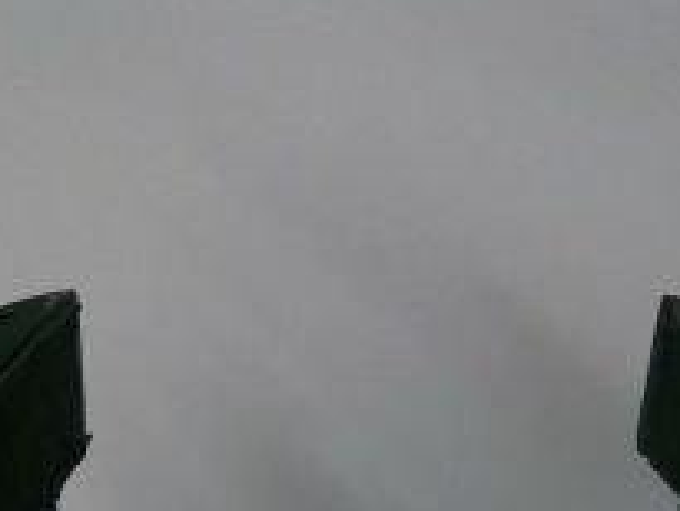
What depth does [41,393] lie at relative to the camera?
0.081m

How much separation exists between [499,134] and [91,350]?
0.134m

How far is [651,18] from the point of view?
0.253 metres

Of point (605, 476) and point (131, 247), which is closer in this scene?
point (605, 476)

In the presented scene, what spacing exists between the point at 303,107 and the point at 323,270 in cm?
6.6

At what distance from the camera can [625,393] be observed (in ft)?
0.557

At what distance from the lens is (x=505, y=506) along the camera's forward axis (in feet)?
0.510

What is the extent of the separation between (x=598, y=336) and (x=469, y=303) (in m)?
0.032

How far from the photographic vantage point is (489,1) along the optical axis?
10.38 inches

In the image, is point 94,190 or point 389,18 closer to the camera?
point 94,190

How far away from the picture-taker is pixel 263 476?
162 millimetres

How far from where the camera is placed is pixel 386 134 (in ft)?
0.740

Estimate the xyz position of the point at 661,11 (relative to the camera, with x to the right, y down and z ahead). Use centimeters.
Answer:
(10.8, -8.3, 25.4)

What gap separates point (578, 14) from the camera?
0.840ft

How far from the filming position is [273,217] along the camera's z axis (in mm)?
207

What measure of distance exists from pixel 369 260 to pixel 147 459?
0.077 m

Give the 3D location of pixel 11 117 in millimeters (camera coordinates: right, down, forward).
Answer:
(-114, -48, 242)

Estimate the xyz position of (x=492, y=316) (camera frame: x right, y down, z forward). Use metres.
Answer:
(0.038, 0.016, 0.184)

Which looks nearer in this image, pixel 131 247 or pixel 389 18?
pixel 131 247

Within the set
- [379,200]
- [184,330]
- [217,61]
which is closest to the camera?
[184,330]

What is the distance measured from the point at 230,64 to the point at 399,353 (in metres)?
0.128

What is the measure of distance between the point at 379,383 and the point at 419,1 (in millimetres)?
154

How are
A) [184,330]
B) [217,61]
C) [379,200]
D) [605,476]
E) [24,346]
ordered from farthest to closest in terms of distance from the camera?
[217,61] > [379,200] > [184,330] > [605,476] > [24,346]
